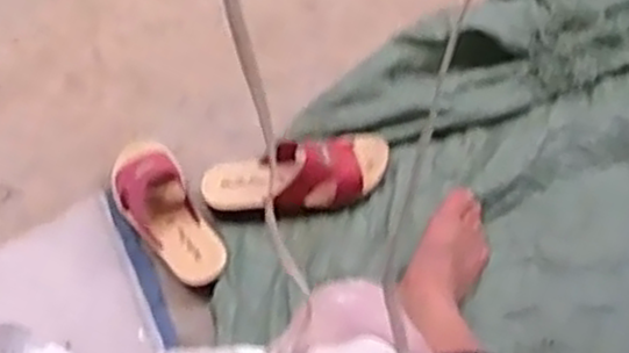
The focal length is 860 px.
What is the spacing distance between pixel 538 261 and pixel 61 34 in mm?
749

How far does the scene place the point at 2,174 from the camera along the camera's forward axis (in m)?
1.103

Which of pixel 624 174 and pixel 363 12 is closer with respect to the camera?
pixel 624 174

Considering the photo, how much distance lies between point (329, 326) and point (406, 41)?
62.6 centimetres

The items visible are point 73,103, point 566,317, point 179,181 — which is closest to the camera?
point 566,317

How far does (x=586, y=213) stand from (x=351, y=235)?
0.281 metres

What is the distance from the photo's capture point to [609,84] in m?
1.103

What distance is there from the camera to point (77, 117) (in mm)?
1150

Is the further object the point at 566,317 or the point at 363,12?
the point at 363,12

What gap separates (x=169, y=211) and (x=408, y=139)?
31.3cm

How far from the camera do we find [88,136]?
3.722ft

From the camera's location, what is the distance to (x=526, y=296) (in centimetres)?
96.8

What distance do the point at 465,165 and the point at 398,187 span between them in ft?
0.289

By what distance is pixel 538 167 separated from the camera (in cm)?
104.5

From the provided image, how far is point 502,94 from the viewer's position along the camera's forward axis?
110.2cm

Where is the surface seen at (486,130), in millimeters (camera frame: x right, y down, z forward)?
(223, -60, 1109)

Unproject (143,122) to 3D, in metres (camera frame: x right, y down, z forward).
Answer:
(-0.228, -0.072, 1.140)

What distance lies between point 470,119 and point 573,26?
8.44 inches

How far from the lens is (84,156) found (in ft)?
3.672

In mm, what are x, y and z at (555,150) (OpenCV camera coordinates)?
(298, -32, 1057)

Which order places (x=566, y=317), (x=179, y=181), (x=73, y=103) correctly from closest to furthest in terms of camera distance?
(x=566, y=317) < (x=179, y=181) < (x=73, y=103)

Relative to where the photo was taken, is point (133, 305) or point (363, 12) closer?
point (133, 305)

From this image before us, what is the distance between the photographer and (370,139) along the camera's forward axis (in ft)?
3.582
